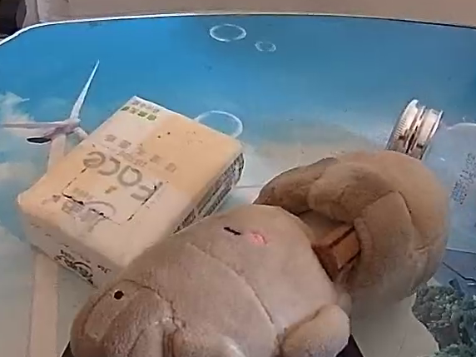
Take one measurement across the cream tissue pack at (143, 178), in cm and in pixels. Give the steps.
True span ≈ 6.9 cm
Opposite edges: (47, 257), (208, 126)
Span in the image = √((208 - 47)² + (257 - 126)²) = 208 px
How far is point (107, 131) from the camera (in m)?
0.169
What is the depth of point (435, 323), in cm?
14.9
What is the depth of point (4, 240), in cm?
16.6
